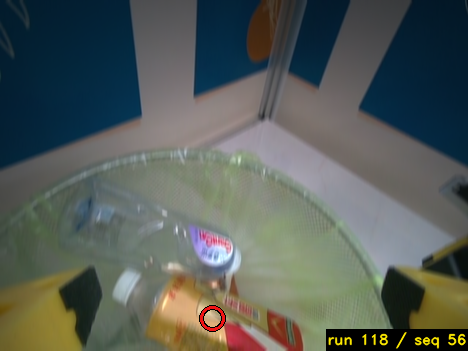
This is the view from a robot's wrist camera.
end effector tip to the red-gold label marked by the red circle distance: 18cm
